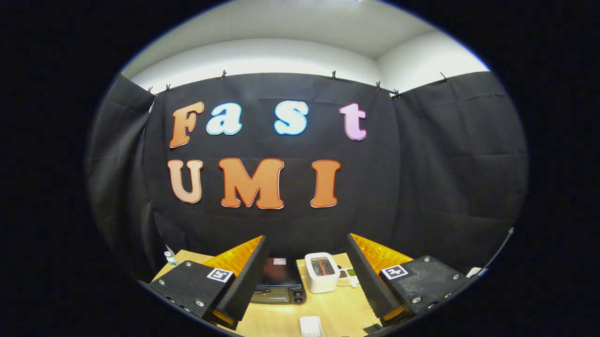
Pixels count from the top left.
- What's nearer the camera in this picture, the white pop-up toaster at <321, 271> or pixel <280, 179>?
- the white pop-up toaster at <321, 271>
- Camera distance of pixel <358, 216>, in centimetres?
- around 88.7 centimetres
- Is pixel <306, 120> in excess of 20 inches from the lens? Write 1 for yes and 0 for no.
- 1
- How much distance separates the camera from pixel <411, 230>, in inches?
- around 31.1 inches
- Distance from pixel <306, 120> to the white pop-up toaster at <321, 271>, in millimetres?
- around 862 millimetres
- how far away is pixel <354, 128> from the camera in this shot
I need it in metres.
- around 0.873 metres
